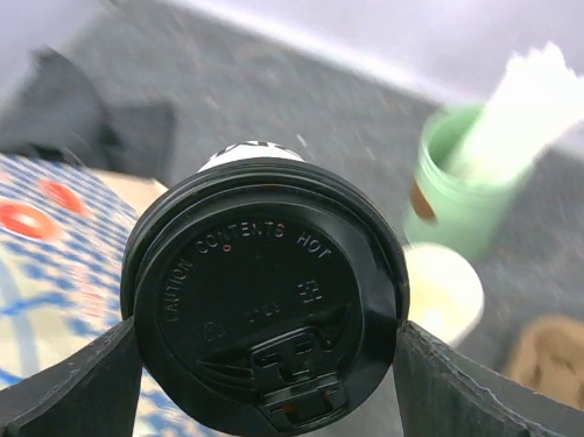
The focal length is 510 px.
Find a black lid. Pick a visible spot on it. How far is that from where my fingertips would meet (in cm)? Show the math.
Where the fingertips would meet: pixel (268, 332), depth ≈ 15.0 cm
Black lid: pixel (267, 294), depth ≈ 14.3 cm
Ahead = object depth − fingertip depth = 14.3 − 15.0 = -0.7 cm
Right of the fingertips ≈ 0.0 cm
Down from the fingertips ≈ -1.1 cm
Distance = √(ahead² + right² + down²) = √((-0.7)² + 0.0² + (-1.1)²) = 1.3 cm
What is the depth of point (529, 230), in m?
0.614
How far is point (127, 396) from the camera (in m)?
0.127
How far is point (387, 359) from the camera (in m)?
0.152
